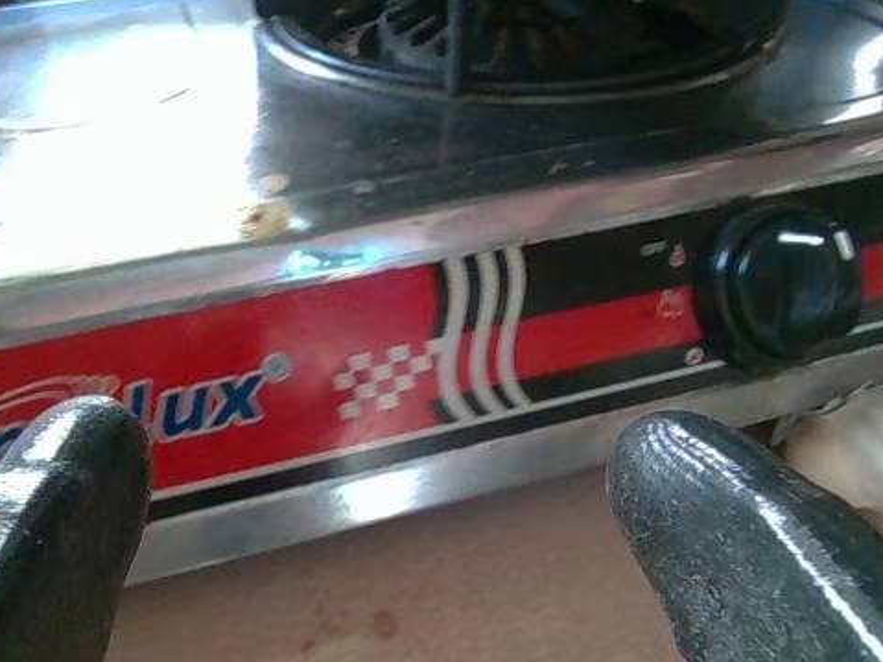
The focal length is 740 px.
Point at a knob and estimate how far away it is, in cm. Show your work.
Position in the image: (786, 283)
Edge pixels: (759, 207), (797, 357)
Size in the image = sqrt((797 - 759)^2 + (357 - 207)^2) = 155 px
Physical size: about 4.7 cm
Distance from the camera = focal length * physical size / size in the image = 740 * 4.7 / 155 = 22.4 cm
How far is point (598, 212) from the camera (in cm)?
21.4
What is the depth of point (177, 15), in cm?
37.6
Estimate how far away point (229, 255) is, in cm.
19.3
